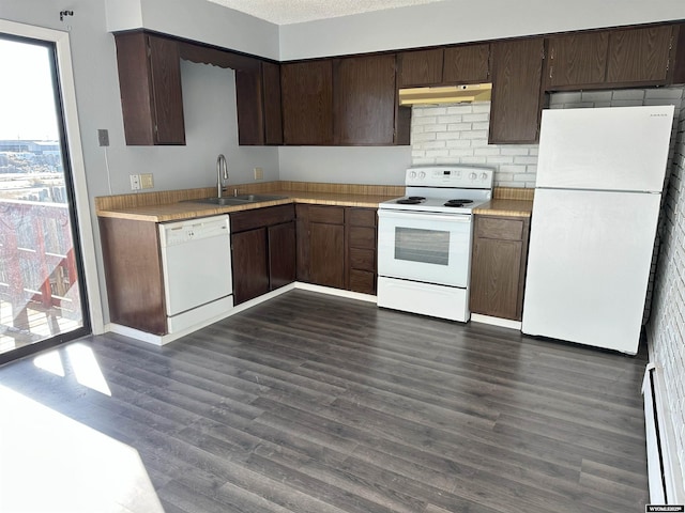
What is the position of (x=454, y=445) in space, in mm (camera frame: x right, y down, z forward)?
(536, 905, 2230)

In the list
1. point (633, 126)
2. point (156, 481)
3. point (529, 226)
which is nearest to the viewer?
point (156, 481)

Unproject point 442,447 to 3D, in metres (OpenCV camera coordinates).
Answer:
(0.48, 0.91, 2.21)

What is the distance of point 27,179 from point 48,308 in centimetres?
92

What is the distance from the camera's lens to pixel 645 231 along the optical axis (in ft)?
9.75

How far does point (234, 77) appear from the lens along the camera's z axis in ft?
14.6

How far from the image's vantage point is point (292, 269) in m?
4.57

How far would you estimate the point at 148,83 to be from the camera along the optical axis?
332 centimetres

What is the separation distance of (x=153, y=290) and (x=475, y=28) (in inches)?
124

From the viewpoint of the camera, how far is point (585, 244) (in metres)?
3.15

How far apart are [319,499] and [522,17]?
349 cm

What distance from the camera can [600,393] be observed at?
8.85 ft

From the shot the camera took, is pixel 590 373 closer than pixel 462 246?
Yes

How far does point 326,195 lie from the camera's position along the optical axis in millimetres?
4691

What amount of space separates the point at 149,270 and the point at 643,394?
10.5 feet

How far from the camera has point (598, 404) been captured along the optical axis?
2.58m

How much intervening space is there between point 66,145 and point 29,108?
12.0 inches

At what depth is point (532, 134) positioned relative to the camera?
357 centimetres

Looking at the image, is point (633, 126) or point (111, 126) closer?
point (633, 126)

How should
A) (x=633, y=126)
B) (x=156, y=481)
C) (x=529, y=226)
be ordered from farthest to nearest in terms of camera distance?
(x=529, y=226)
(x=633, y=126)
(x=156, y=481)

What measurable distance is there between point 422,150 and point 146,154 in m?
2.40

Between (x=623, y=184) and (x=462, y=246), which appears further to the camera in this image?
(x=462, y=246)

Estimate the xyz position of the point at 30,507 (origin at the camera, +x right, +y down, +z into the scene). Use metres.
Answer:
(-1.25, 1.00, 1.86)
